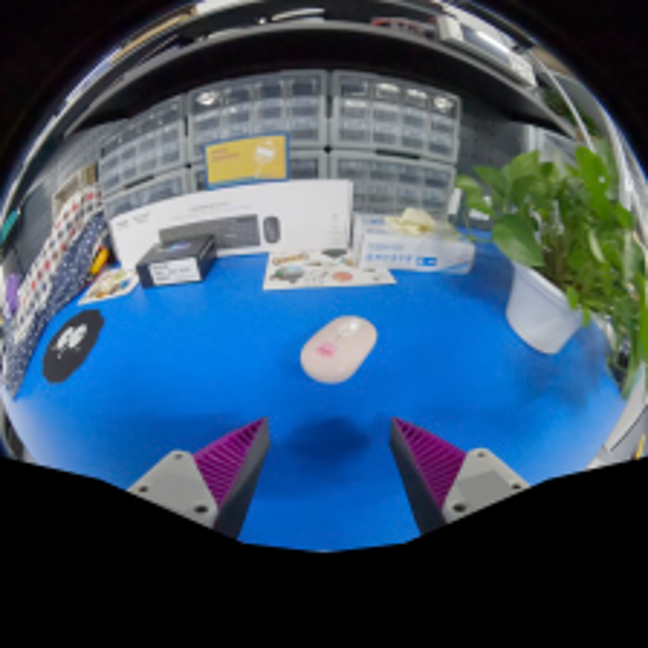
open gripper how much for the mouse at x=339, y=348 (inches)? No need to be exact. 2 in
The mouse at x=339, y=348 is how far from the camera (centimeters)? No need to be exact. 25 cm
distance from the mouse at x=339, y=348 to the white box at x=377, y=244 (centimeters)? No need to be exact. 23 cm
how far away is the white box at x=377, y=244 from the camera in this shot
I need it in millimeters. 401 mm
